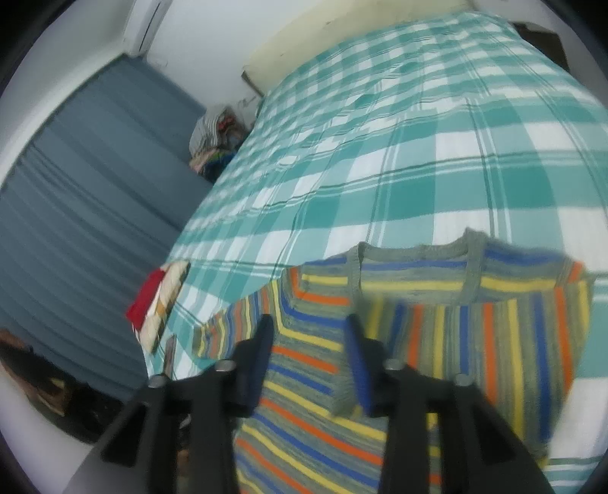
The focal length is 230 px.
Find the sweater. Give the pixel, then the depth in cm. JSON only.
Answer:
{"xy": [311, 384], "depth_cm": 24.8}

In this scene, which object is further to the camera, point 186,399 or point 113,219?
point 113,219

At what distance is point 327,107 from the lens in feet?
2.660

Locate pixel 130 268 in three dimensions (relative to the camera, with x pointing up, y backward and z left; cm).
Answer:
(-5.7, -154.1, 146.0)

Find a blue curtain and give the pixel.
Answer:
[76,190]

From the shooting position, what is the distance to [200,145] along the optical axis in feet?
5.965

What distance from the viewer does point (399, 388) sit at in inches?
2.62

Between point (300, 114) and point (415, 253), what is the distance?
1056mm

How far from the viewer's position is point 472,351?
157 mm

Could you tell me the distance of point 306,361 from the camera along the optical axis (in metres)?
0.270

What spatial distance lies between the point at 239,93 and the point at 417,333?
229.5 centimetres

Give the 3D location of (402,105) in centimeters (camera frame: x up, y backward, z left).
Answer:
(38.6, -45.3, -23.5)

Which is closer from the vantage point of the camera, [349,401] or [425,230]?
[349,401]

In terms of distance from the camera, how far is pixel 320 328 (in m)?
0.284

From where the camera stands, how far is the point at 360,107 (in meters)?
0.614

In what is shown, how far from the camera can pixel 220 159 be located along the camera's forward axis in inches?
76.00

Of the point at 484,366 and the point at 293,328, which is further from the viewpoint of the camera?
the point at 293,328

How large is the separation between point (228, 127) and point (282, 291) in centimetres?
213.6

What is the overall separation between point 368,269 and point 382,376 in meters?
0.214
